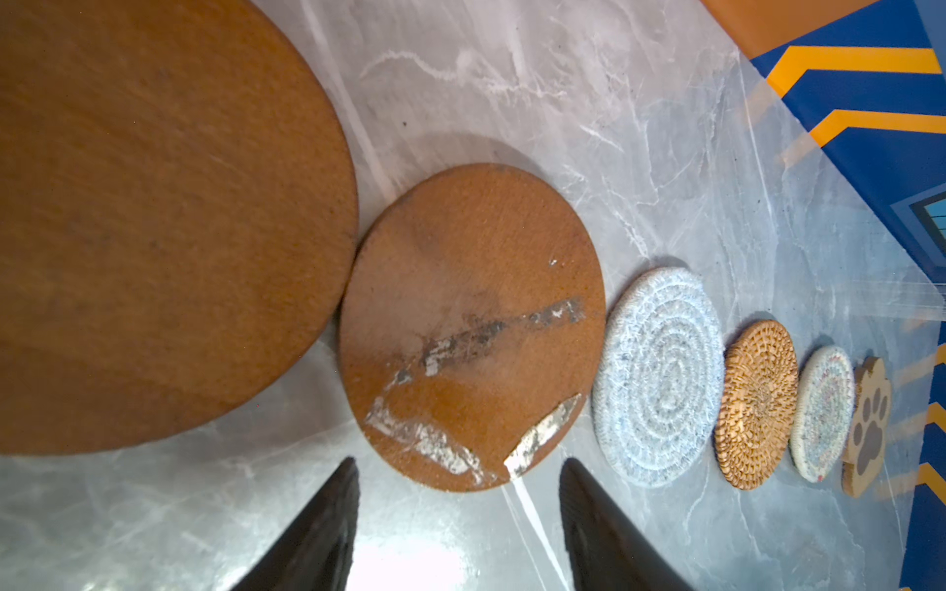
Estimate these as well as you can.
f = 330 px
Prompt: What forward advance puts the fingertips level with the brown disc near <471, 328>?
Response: 35 mm

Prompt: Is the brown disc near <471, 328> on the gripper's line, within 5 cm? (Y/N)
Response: Y

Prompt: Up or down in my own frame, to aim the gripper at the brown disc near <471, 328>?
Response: up

